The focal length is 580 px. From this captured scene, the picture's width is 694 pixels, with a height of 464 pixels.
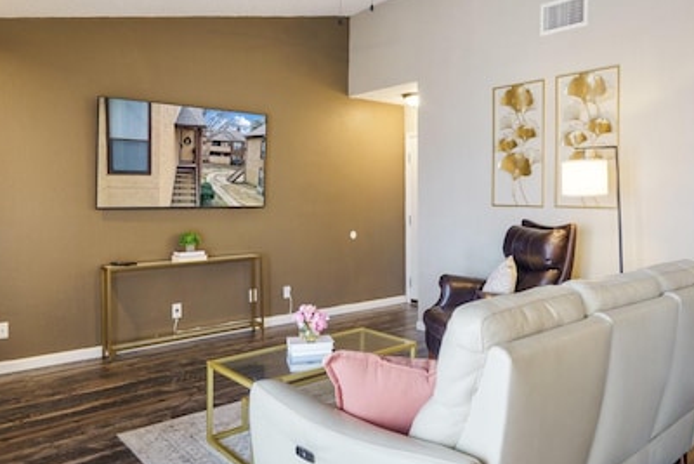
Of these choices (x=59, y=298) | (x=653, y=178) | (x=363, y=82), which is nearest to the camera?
(x=653, y=178)

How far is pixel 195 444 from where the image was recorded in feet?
10.0

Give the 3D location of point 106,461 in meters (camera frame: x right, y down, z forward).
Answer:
(-1.14, 1.08, 2.91)

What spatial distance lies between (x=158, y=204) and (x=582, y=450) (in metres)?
3.90

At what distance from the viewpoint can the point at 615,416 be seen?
1.88 meters

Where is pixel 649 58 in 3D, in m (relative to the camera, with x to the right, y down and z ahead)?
(1.97, -1.13, 3.58)

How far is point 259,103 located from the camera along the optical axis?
17.6 feet

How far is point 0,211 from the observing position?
167 inches

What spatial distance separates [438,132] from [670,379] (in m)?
3.28

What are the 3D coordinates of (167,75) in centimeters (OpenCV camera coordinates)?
(-151, -132, 484)

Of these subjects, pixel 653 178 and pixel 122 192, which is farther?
pixel 122 192

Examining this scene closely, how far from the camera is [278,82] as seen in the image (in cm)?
548

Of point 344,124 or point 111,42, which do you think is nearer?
point 111,42

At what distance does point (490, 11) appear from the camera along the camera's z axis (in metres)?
4.54

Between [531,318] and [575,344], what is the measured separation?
0.15 m

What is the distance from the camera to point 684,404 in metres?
2.35

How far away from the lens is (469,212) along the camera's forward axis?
191 inches

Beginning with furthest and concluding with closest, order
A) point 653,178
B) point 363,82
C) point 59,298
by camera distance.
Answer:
1. point 363,82
2. point 59,298
3. point 653,178

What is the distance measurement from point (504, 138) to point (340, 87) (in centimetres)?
207

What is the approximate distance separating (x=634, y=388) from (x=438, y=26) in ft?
12.6

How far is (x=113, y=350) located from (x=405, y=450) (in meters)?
3.63

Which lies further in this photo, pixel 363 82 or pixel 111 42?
pixel 363 82

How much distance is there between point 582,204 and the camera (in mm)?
4038
